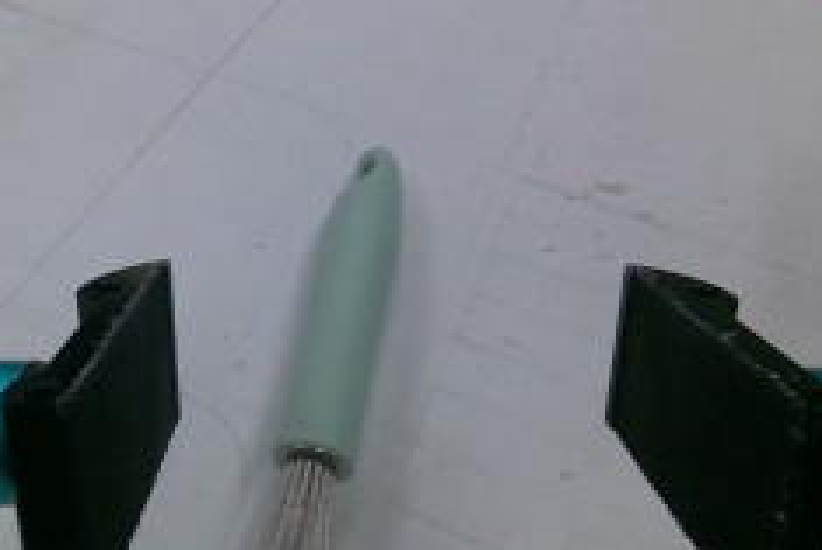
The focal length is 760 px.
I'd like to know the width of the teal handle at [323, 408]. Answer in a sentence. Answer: In reality, the teal handle at [323, 408] is 0.9 inches wide.
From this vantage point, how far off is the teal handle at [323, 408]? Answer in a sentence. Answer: Along the camera's viewing axis, the teal handle at [323, 408] is 7.6 inches out.
